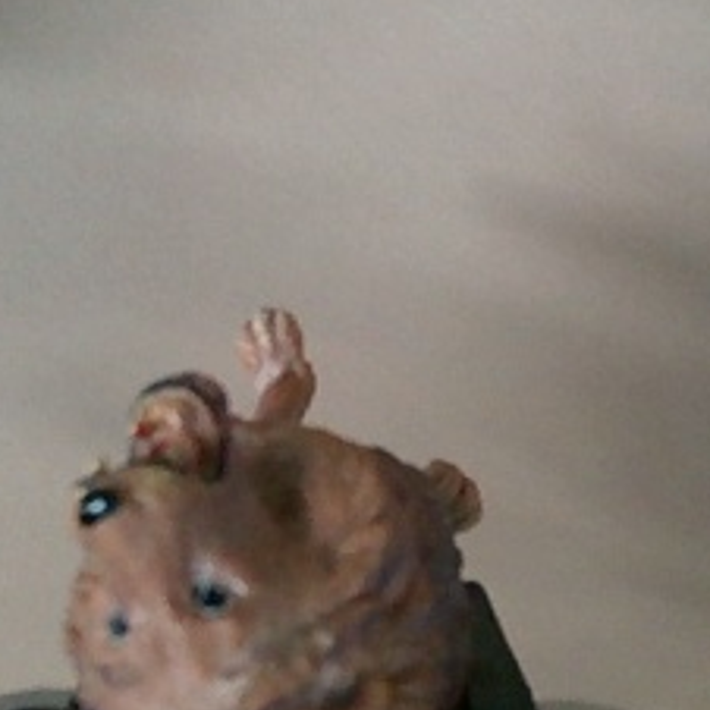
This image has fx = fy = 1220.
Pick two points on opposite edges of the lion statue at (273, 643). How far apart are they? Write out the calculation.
Actual span: about 3.8 cm
Opposite edges: (63, 626), (467, 660)
Span in the image = sqrt((467 - 63)^2 + (660 - 626)^2) = 405 px
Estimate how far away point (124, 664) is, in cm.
10.1
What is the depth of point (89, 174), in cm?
26.4
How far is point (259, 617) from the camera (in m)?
0.101
